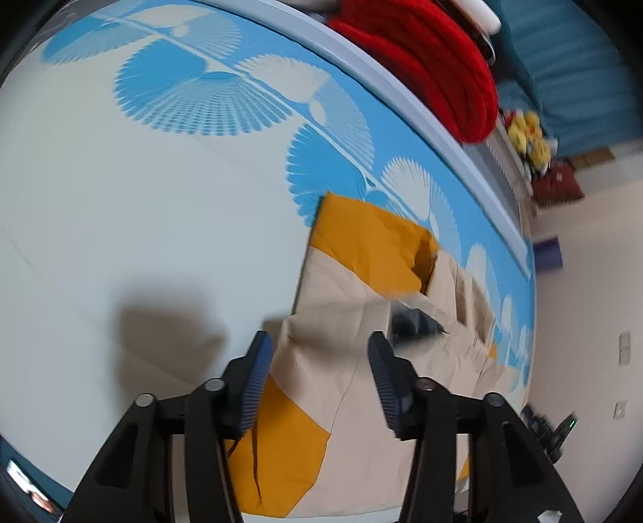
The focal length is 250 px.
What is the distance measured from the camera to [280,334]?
223mm

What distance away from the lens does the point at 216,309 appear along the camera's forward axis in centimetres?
20.4

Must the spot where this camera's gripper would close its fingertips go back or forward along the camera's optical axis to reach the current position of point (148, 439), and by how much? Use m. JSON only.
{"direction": "back", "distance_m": 0.084}

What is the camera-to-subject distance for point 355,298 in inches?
10.66

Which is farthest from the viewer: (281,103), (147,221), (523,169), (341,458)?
(523,169)

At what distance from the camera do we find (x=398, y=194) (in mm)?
375

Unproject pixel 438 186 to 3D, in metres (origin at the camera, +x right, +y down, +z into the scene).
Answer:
(0.252, -0.184, 0.469)

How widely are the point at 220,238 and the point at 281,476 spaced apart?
247 millimetres

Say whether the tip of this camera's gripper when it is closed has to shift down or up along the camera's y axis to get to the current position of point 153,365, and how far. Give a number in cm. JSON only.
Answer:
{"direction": "down", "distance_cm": 4.4}

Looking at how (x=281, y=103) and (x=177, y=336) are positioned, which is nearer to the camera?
(x=177, y=336)

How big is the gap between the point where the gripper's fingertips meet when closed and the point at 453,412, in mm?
82

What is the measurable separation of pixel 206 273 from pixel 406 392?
0.606 ft

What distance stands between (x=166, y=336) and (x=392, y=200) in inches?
13.74

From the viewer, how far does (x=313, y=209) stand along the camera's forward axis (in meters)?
0.278

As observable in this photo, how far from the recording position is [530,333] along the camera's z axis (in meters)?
0.874

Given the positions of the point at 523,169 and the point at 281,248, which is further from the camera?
the point at 523,169

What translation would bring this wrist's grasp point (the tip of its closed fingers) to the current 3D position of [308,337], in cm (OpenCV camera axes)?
(-1.1, 2.6, 9.7)

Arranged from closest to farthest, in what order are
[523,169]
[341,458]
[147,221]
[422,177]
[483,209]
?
[147,221]
[341,458]
[422,177]
[483,209]
[523,169]

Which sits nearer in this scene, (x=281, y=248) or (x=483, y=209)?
(x=281, y=248)

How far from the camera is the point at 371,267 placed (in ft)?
0.951

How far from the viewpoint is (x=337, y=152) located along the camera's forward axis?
1.034 feet

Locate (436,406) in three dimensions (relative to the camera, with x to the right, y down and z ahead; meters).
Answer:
(0.036, 0.042, 0.064)

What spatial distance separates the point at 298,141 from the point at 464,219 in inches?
17.79

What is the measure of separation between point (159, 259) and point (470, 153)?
985 millimetres

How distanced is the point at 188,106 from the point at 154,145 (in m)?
0.073

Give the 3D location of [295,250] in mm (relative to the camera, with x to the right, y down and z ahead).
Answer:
(-26, -23, 257)

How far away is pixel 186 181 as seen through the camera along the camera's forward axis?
0.661 feet
